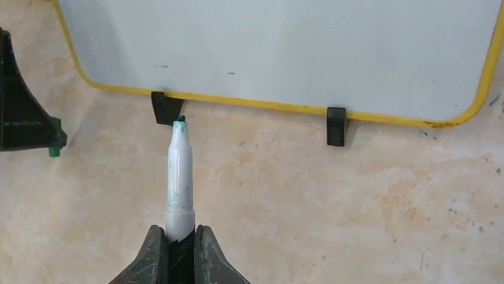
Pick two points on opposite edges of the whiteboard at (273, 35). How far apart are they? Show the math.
Real size ~ 33.9 cm
Opposite edges: (67, 35), (492, 35)
Apparent size = 492 - 67 = 425 px
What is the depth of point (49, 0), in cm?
52.8
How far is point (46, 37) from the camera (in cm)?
50.8
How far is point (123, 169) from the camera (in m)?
0.401
